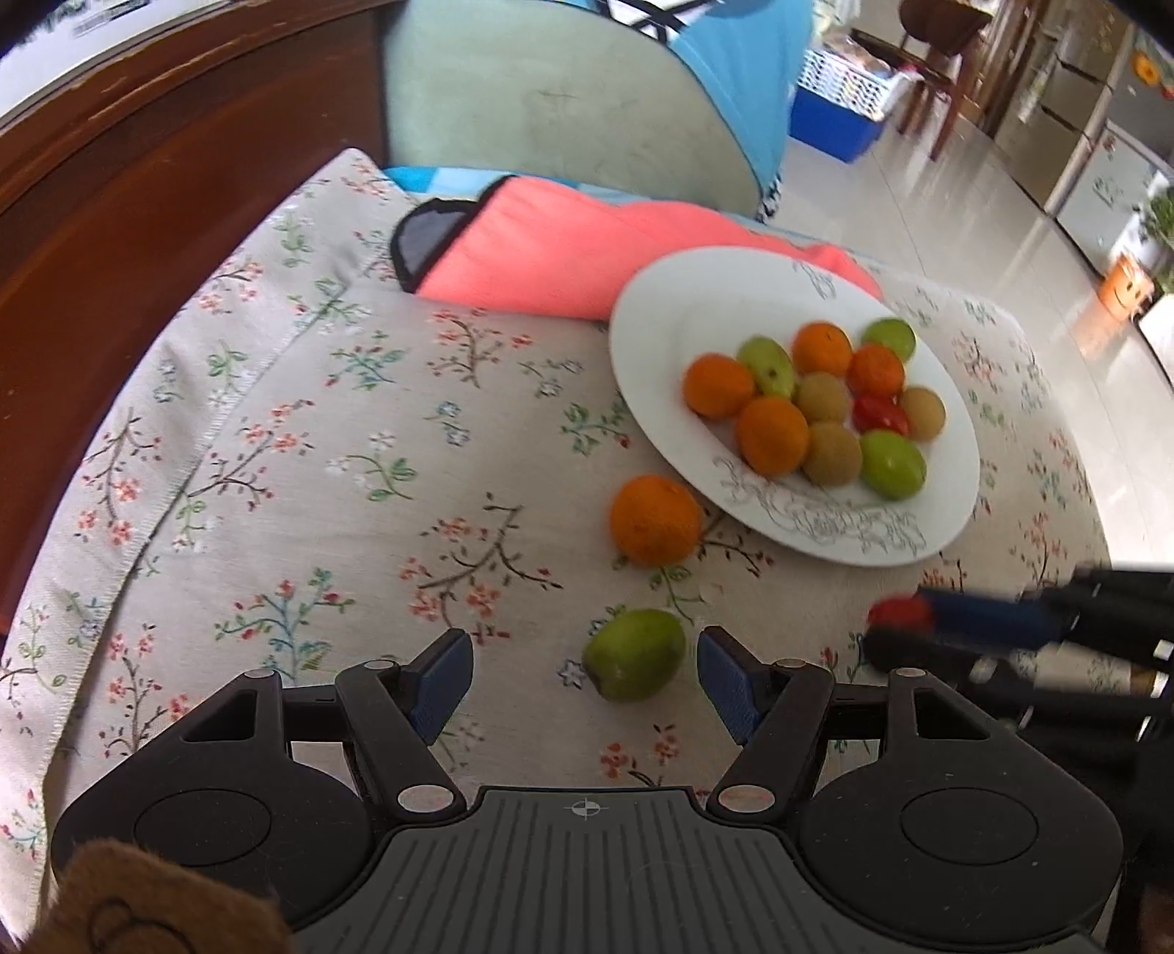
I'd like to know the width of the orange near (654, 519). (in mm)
Somewhere near 34 mm.
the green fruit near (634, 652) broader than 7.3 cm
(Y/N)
N
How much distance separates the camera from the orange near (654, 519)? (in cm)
Roughly 18.4 cm from the viewpoint.
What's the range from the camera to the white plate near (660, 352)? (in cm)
Around 24.6 cm.
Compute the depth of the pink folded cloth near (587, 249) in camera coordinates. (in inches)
About 10.7 in from the camera.
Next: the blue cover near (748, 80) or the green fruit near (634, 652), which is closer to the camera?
The green fruit sits closer.
